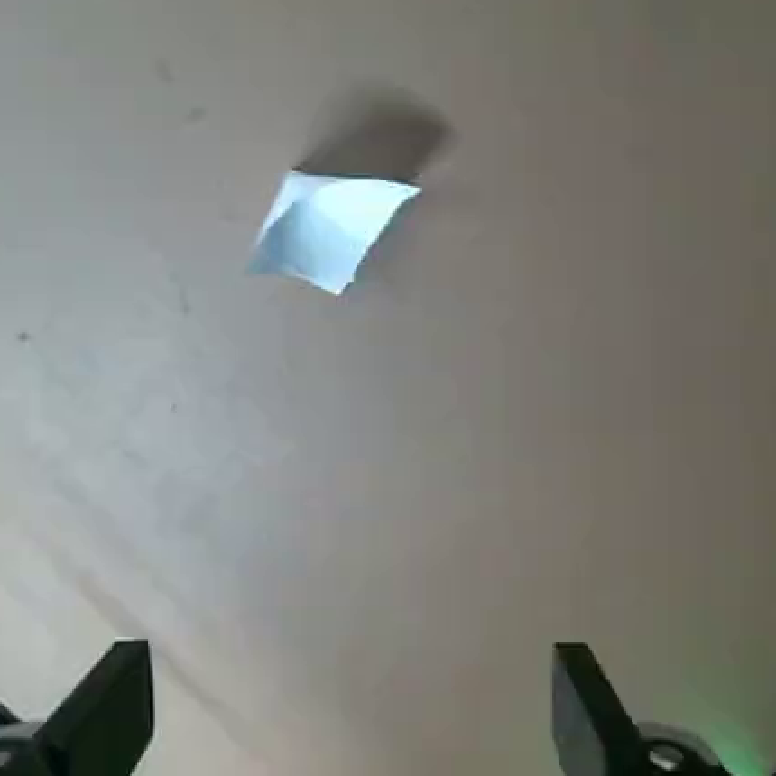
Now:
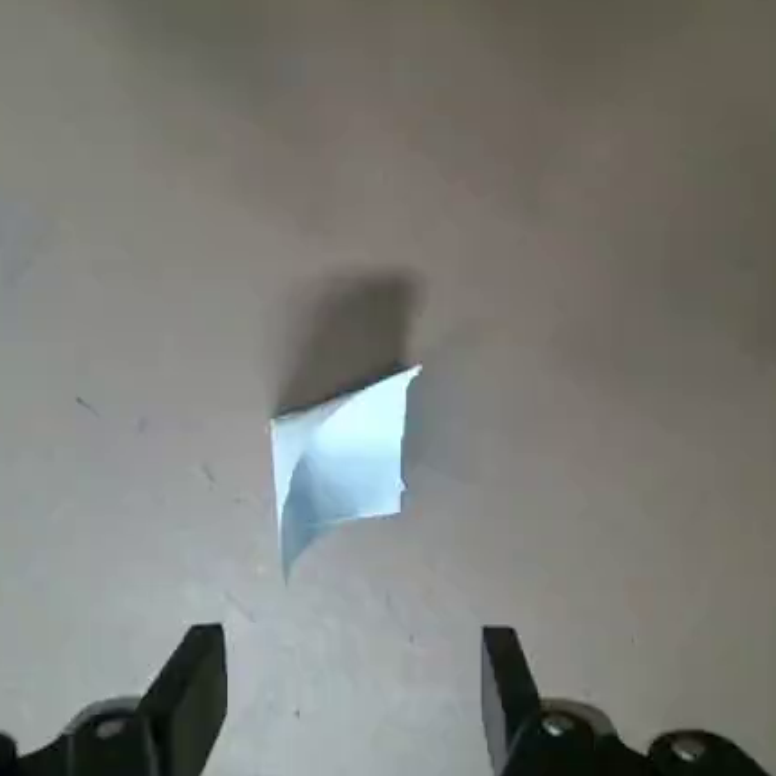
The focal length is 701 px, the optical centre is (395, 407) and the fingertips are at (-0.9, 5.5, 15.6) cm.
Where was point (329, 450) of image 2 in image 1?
[322, 209]
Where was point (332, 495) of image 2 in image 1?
[301, 251]
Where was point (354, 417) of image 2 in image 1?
[352, 196]
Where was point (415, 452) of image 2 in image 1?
[377, 259]
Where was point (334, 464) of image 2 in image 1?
[319, 224]
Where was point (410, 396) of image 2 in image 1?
[400, 211]
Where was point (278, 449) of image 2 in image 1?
[286, 187]
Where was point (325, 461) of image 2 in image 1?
[315, 215]
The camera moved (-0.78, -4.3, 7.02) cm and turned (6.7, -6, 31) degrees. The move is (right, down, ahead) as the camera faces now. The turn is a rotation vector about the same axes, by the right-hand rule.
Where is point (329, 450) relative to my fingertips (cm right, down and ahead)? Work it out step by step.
Match in image 1: (322, 209)
Lens distortion: small
Without the rotation = (322, 209) rotated by (-6.7, 6, -31) degrees = (326, 337)
Disparity in y = 337 − 450 = -113 px
Pixels from centre = 337 − 407 = -70 px
Depth = (focal length × move down − pixels from centre × move ahead) / disparity = (701 × (-4.3) − (-70) × 7.02) / (-113) = (-3014.3 − (-491.4)) / (-113) = -2522.9 / (-113) = 22.3 cm
Right of the camera = (x − centre x) × depth / focal length = (329 − 395) × 22.3 / 701 = -2.1 cm
Down from the camera = (y − centre y) × depth / focal length = (450 − 407) × 22.3 / 701 = 1.4 cm
Offset = (right, down, depth) − fingertips = (-2.1, 1.4, 22.3) − (-0.9, 5.5, 15.6) = (-1.2, -4.1, 6.7) cm
Would closing now pinch that exact spot? no
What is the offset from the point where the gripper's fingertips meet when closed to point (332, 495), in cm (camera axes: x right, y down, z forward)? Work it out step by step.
Match in image 1: (301, 251)
Lens distortion: small
Without the rotation = (301, 251) rotated by (-6.7, 6, -31) degrees = (329, 382)
Disparity in y = 382 − 495 = -113 px
Pixels from centre = 382 − 407 = -25 px
Depth = (focal length × move down − pixels from centre × move ahead) / disparity = (701 × (-4.3) − (-25) × 7.02) / (-113) = (-3014.3 − (-175.5)) / (-113) = -2838.8 / (-113) = 25.1 cm
Right of the camera = (x − centre x) × depth / focal length = (332 − 395) × 25.1 / 701 = -2.3 cm
Down from the camera = (y − centre y) × depth / focal length = (495 − 407) × 25.1 / 701 = 3.2 cm
Offset = (right, down, depth) − fingertips = (-2.3, 3.2, 25.1) − (-0.9, 5.5, 15.6) = (-1.4, -2.3, 9.5) cm
Would closing now pinch that exact spot? no
